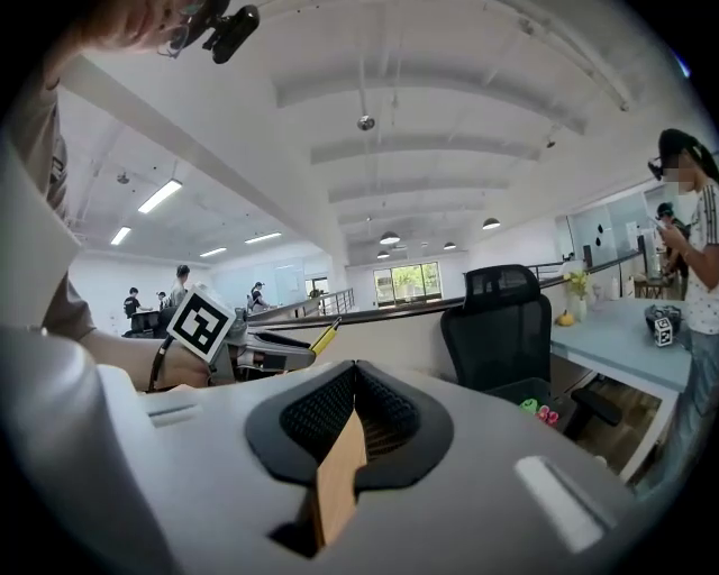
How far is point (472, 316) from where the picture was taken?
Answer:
Depth: 0.604 meters.
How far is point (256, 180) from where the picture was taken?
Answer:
Depth: 1.366 meters.
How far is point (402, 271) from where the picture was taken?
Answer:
Depth: 6.580 meters.
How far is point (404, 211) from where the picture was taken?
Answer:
Depth: 5.370 meters.
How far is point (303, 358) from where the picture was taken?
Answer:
Depth: 0.227 meters.
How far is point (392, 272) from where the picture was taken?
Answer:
Depth: 6.598 meters.
